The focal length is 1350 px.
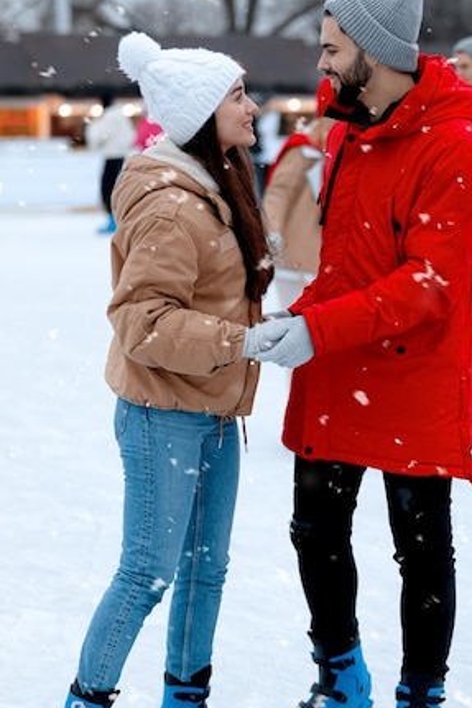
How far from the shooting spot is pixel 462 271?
2.65 meters

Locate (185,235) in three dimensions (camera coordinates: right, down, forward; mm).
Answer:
(-95, -221, 2514)

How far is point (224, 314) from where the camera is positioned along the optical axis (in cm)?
266

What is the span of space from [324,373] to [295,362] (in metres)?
0.26

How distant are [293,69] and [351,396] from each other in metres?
40.6

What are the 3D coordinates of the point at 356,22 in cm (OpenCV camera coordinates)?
(24, -67, 271)

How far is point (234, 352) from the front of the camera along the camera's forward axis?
2525 millimetres

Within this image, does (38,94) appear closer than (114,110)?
No

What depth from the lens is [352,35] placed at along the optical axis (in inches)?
107

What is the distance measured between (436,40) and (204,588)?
48.3 metres

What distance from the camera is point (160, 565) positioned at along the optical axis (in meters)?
2.68

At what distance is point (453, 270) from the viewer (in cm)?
263

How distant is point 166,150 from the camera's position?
264cm

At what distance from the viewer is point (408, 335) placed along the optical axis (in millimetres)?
2720

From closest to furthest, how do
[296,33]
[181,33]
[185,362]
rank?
[185,362]
[181,33]
[296,33]

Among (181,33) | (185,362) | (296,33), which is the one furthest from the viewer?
(296,33)

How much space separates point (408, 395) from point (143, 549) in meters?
0.62

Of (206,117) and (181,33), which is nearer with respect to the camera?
(206,117)

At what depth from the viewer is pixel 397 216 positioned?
2694 millimetres

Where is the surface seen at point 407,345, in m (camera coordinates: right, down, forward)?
(0.35, -0.02, 2.72)

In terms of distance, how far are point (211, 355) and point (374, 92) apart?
68 cm

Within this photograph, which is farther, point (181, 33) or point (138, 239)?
point (181, 33)

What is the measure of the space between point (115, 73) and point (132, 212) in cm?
4336
